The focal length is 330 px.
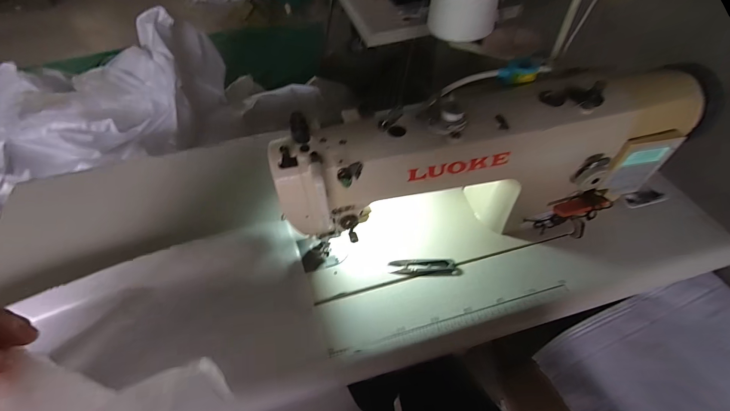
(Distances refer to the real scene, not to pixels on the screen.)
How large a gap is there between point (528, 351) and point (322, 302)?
76.1 cm

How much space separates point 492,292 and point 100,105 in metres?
1.311

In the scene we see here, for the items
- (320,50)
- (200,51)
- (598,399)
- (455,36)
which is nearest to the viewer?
(598,399)

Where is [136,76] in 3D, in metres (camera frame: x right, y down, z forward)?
(-0.755, -0.428, 1.098)

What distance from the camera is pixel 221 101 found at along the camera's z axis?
4.613ft

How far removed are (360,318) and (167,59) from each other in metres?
1.051

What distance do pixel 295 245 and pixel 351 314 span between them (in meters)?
0.151

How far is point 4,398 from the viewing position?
16.8cm

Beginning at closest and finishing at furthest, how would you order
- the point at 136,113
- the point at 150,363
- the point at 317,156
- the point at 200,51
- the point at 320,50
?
the point at 317,156 < the point at 150,363 < the point at 136,113 < the point at 200,51 < the point at 320,50

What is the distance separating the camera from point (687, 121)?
1.439ft

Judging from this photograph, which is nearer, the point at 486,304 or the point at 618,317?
the point at 486,304

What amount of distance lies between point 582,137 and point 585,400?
1.782 ft

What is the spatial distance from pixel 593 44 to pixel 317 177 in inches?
26.54

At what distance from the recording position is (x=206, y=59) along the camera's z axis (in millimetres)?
1365

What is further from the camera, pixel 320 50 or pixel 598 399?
pixel 320 50

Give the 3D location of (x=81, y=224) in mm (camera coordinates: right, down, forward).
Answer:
(-551, 36, 644)

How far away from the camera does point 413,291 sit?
0.496m

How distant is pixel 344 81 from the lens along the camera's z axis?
7.509 ft

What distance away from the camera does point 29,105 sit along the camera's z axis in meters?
1.154

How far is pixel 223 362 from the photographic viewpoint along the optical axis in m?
0.461

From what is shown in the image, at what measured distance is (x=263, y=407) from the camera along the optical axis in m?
0.436

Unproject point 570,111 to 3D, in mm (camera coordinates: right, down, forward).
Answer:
(251, -115, 405)

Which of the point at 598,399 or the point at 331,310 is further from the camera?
the point at 598,399
